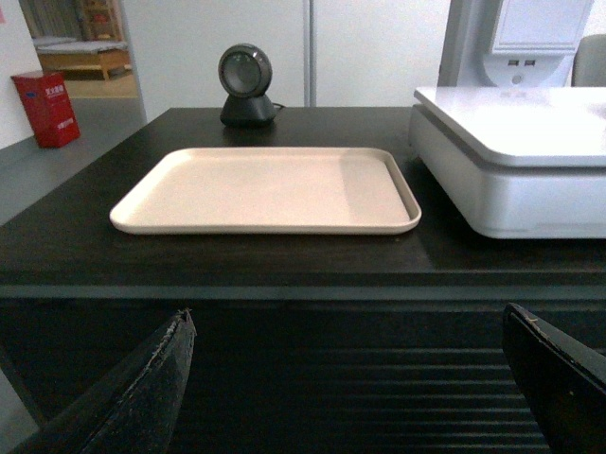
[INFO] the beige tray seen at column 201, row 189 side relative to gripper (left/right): Left.
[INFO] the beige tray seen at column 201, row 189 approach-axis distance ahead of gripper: 34.3 cm.
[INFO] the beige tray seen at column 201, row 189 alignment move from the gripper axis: Left by 13.8 cm and down by 11.3 cm.
